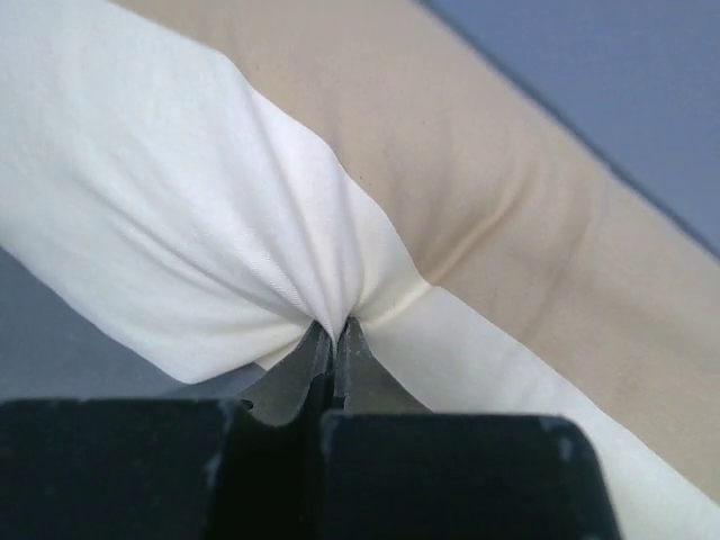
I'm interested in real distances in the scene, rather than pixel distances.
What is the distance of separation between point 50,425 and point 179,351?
15.1 centimetres

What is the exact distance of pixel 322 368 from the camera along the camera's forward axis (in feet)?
0.321

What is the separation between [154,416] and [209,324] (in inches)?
5.76

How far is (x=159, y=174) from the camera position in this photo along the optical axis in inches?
6.83

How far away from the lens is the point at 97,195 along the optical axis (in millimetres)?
175

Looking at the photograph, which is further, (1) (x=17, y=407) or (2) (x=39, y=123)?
(2) (x=39, y=123)

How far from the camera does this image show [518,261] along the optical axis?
196mm

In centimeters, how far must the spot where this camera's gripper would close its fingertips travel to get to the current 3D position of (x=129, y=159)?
11.0

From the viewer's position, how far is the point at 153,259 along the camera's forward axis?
173 mm

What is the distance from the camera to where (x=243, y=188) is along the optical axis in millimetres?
171

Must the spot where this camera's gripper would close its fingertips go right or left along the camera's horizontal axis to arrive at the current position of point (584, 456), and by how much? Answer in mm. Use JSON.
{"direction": "right", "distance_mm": 22}

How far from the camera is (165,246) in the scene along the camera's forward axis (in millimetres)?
173

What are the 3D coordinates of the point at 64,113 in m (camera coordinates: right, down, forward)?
(-0.121, -0.066, 0.179)

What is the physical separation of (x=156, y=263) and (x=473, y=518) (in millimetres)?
169

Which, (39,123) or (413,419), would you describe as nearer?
(413,419)

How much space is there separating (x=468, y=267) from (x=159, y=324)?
5.19 inches

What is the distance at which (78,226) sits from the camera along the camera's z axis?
0.576 ft

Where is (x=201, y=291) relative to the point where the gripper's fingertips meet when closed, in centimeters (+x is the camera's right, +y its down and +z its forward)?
(-5.5, -1.0, 2.3)

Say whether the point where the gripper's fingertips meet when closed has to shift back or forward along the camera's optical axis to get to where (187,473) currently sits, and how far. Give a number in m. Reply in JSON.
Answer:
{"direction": "back", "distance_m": 0.118}

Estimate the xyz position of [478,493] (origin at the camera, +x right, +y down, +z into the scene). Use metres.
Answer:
(0.008, 0.015, 0.030)

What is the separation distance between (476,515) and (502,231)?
180 millimetres

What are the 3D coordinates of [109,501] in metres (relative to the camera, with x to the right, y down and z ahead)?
(-0.017, 0.016, 0.030)

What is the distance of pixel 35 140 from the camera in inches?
7.03

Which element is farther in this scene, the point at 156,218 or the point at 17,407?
the point at 156,218
